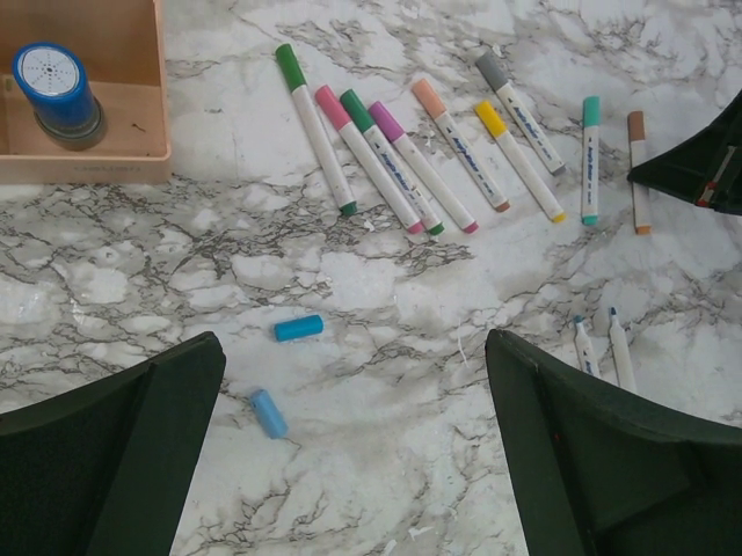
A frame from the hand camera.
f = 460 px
With respect to the gripper tips, the lateral displacement of the light blue cap at x=591, y=107 is 212mm to the right.
Comparing the small blue pen cap at x=305, y=327 with the orange cap at x=423, y=89, the fingertips are nearer to the small blue pen cap.
Along where the gripper points, the separation between its tips and the light blue cap at x=591, y=107 is 314mm.
